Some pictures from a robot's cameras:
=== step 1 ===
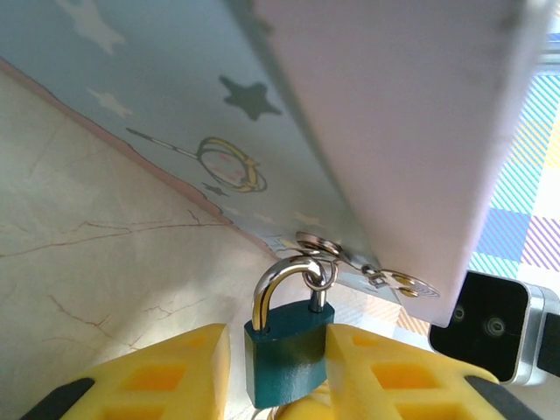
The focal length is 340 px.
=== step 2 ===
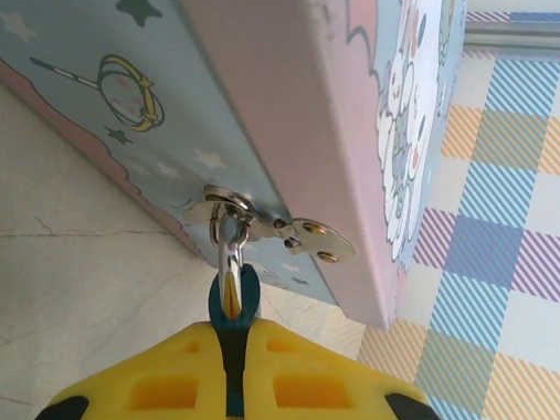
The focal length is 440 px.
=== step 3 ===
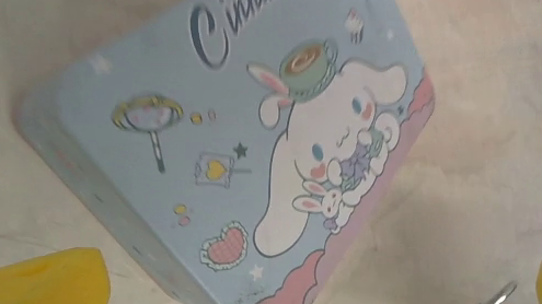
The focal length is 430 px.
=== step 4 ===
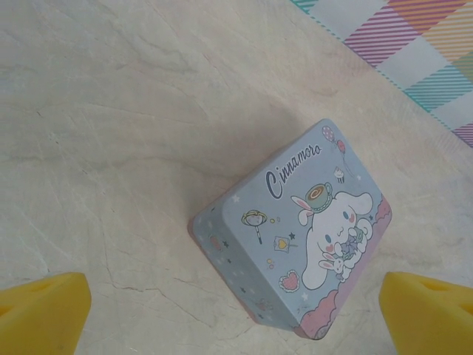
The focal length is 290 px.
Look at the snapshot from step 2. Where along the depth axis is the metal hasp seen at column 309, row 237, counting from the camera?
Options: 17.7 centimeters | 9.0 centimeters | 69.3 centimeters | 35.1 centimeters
9.0 centimeters

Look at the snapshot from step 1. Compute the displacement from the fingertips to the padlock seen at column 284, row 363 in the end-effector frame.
Right 0.2 centimeters, down 0.4 centimeters, back 0.4 centimeters

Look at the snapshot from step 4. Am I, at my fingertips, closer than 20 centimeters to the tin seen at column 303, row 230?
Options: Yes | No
Yes

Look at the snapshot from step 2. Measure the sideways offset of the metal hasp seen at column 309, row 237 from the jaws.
Right 1.5 centimeters

